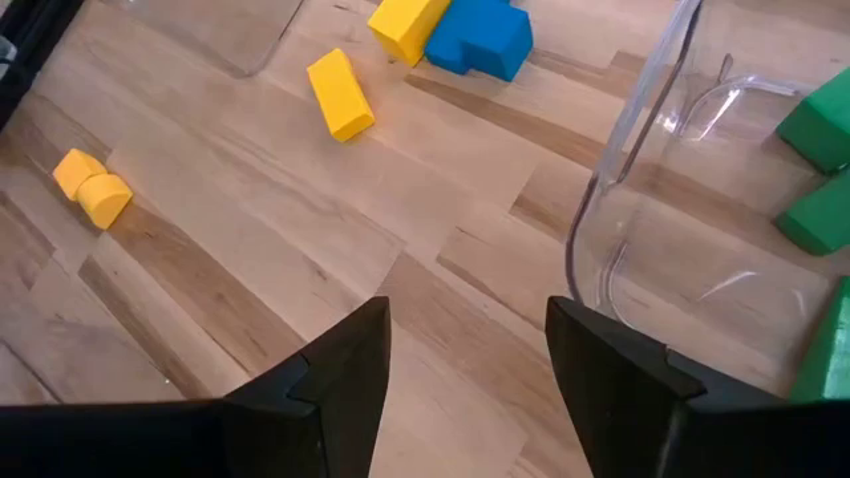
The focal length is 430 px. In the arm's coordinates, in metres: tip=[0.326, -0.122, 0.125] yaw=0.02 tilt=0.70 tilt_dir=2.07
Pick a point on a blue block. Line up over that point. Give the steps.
Blue block: pixel (480, 40)
Spot straight below the gripper: (544, 334)
Gap right in the picture ≈ -0.022 m
Gap up in the picture ≈ 0.164 m
Picture right, in the arm's axes = (cos(yaw), sin(yaw)) = (cos(0.02), sin(0.02)) = (1.000, 0.020)
Picture up, in the arm's axes = (-sin(yaw), cos(yaw)) = (-0.020, 1.000)
Move = gap right × picture right + gap up × picture up = -0.022 × (1.000, 0.020) + 0.164 × (-0.020, 1.000) = (-0.025, 0.164) m
Goal = tip + move = (0.326, -0.122) + (-0.025, 0.164) = (0.301, 0.042) m
Length of the move = √((-0.025)² + 0.164²) = 0.166 m
Lined up already (within 0.02 m)? 0.166 ≥ 0.02, so no
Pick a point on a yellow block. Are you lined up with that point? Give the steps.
Yellow block: pixel (347, 110)
Spot straight below the gripper: (544, 334)
Gap right in the picture ≈ -0.116 m
Gap up in the picture ≈ 0.146 m
Picture right, in the arm's axes = (cos(yaw), sin(yaw)) = (cos(0.02), sin(0.02)) = (1.000, 0.020)
Picture up, in the arm's axes = (-sin(yaw), cos(yaw)) = (-0.020, 1.000)
Move = gap right × picture right + gap up × picture up = -0.116 × (1.000, 0.020) + 0.146 × (-0.020, 1.000) = (-0.119, 0.144) m
Goal = tip + move = (0.326, -0.122) + (-0.119, 0.144) = (0.207, 0.022) m
Length of the move = √((-0.119)² + 0.144²) = 0.187 m
Lined up (within 0.02 m)? 0.187 ≥ 0.02, so no
